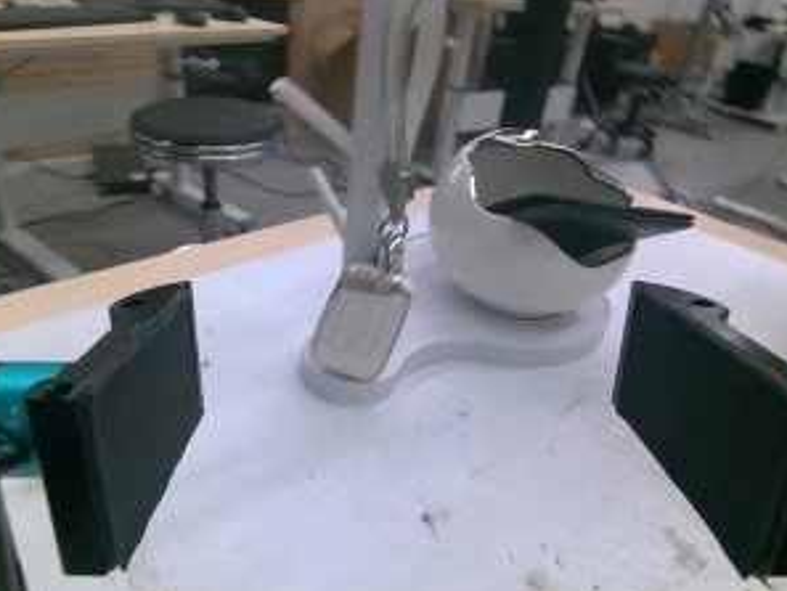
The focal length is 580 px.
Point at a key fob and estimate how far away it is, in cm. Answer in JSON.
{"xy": [372, 298], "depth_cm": 30.4}
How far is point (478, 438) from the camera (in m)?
0.307
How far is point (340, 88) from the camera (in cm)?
267.2
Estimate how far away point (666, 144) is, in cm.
316.7
